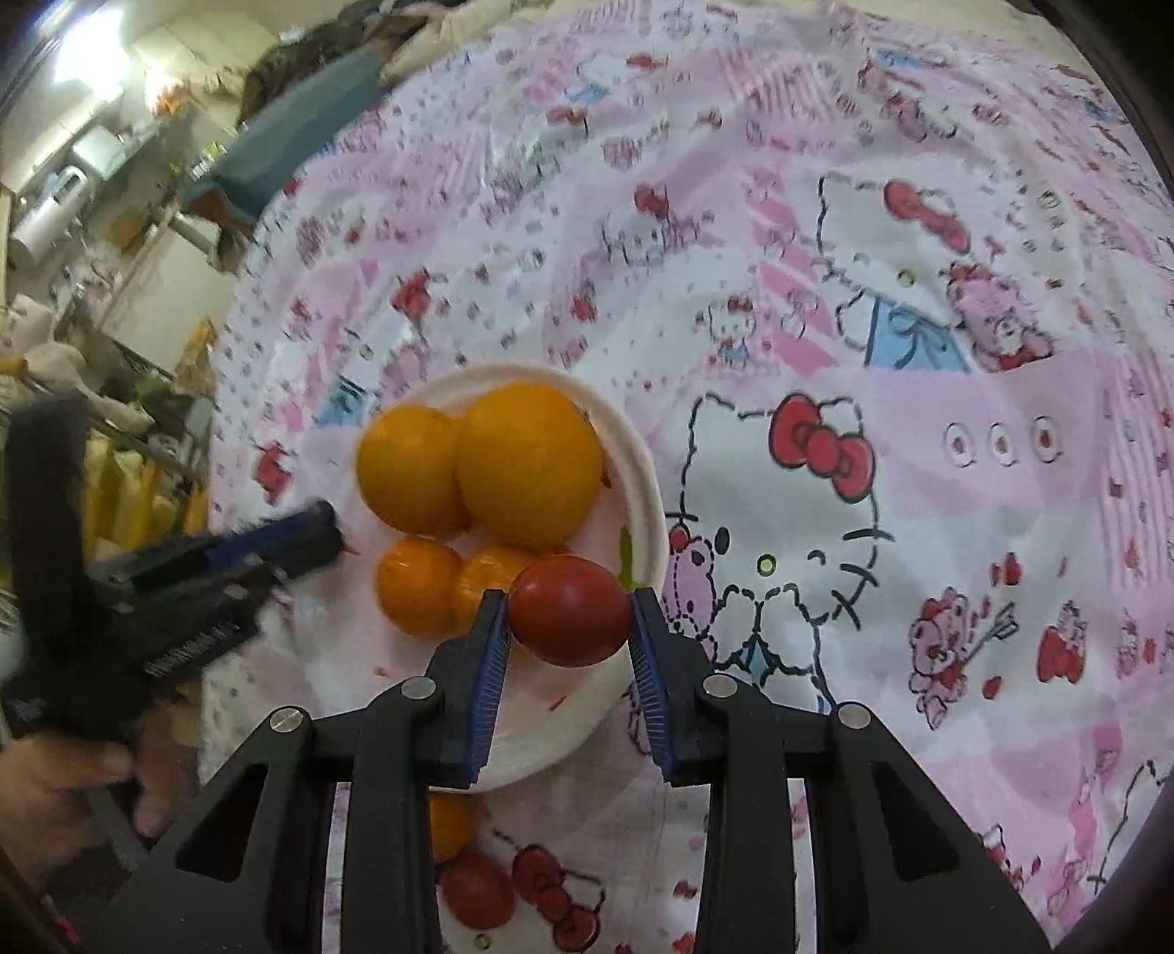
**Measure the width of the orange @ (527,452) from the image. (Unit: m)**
My estimate is 0.055 m.

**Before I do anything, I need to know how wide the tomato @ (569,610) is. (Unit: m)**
I'd say 0.031 m.

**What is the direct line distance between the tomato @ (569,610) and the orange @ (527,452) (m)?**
Roughly 0.067 m in a straight line.

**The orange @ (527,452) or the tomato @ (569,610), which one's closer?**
Should be the tomato.

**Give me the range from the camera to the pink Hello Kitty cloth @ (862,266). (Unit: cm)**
Roughly 16.0 cm from the viewpoint.

